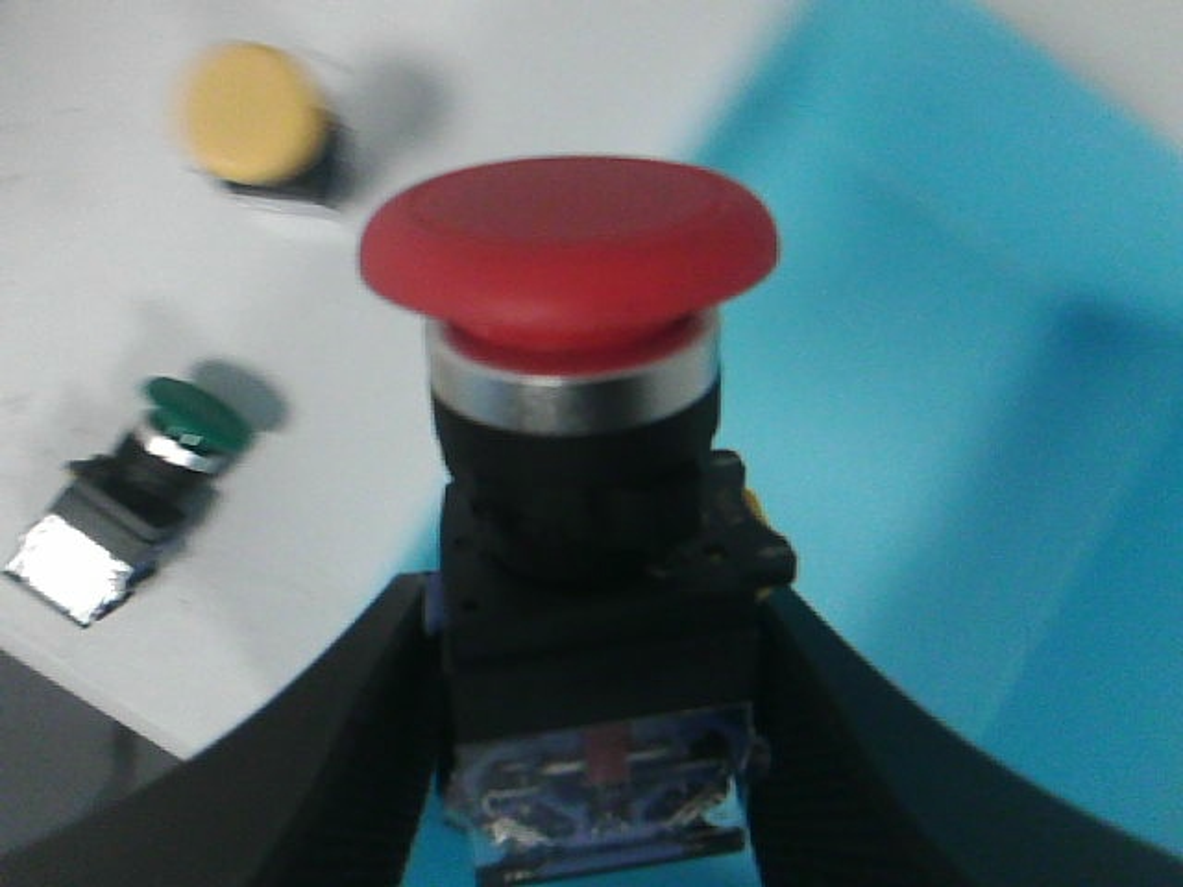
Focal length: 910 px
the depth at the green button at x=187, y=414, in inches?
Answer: The green button at x=187, y=414 lies at roughly 11.2 in from the camera.
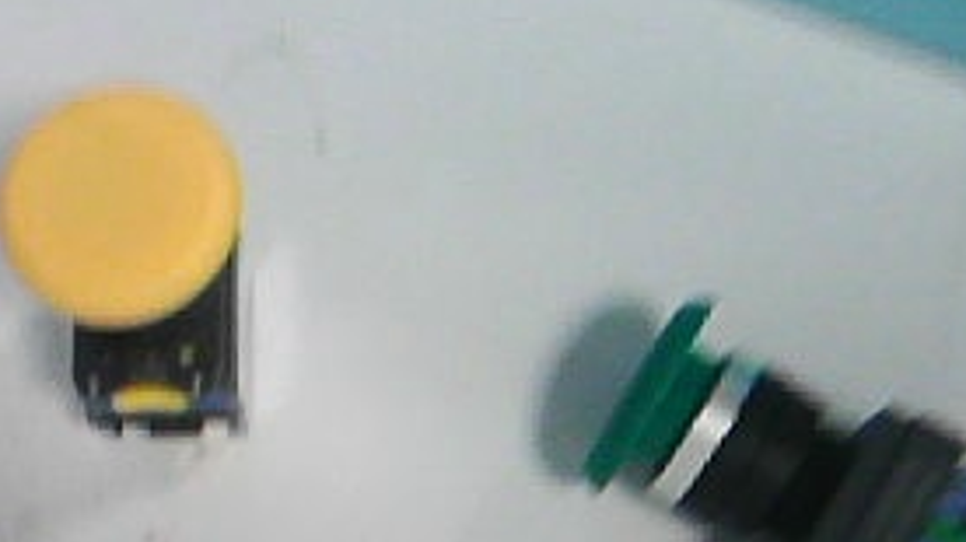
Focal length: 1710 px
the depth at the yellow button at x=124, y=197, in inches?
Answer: The yellow button at x=124, y=197 lies at roughly 10.1 in from the camera.
